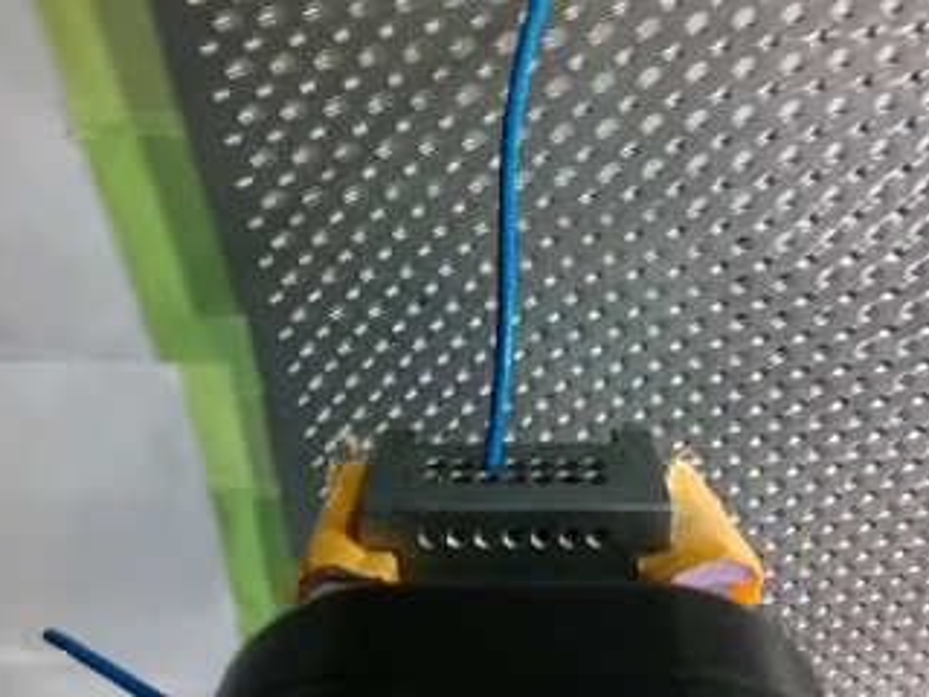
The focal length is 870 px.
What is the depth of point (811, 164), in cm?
39.6
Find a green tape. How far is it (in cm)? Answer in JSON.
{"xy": [100, 30], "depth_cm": 38.5}
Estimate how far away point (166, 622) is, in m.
0.565
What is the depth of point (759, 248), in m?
0.416
